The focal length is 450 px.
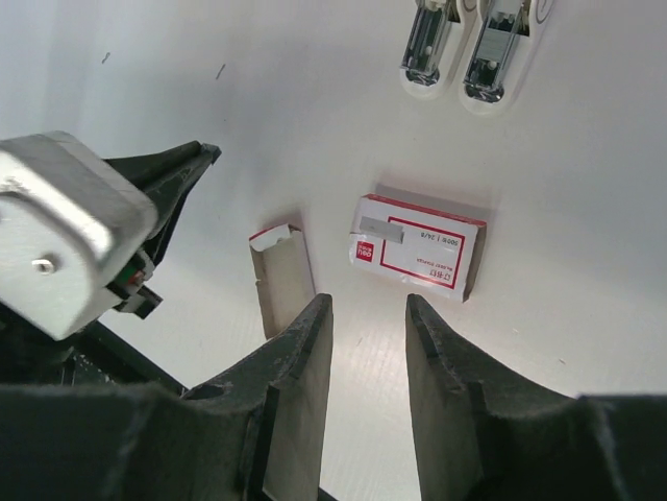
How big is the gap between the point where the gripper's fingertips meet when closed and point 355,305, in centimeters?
11.3

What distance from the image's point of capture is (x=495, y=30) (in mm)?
191

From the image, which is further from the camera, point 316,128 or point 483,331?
point 316,128

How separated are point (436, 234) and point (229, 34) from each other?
8.18 inches

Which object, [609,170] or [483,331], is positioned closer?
[609,170]

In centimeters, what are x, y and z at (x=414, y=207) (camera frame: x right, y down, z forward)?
(4.2, -2.2, 22.7)

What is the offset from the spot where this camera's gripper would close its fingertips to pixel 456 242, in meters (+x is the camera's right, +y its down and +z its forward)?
(0.047, -0.021, 0.061)

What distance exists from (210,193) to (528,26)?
231mm

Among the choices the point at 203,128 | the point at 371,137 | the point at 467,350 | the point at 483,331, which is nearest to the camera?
the point at 467,350

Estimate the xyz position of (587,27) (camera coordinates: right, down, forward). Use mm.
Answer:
(111, -97, 185)

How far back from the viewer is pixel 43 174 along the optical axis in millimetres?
127

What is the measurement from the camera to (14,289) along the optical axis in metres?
0.138

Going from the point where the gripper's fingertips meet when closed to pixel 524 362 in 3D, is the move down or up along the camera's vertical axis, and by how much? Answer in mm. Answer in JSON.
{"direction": "down", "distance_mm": 36}

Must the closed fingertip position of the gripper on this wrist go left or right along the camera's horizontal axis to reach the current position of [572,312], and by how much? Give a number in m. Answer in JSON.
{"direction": "right", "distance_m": 0.096}

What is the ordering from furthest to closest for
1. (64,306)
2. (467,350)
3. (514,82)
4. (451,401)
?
(514,82), (64,306), (467,350), (451,401)

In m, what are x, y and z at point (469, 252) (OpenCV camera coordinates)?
(0.064, 0.001, 0.206)

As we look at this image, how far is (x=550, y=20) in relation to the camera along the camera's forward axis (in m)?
0.193

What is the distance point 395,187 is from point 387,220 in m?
0.023

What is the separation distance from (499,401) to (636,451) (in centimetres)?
3.7

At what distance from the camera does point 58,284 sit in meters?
0.135

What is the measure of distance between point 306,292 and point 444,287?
3.72 inches

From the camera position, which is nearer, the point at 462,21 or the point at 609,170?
the point at 609,170

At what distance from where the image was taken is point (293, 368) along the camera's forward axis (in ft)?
0.282

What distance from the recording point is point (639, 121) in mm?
175

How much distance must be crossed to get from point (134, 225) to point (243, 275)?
6.73 inches

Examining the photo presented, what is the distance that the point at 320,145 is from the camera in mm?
271

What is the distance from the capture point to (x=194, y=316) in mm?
345
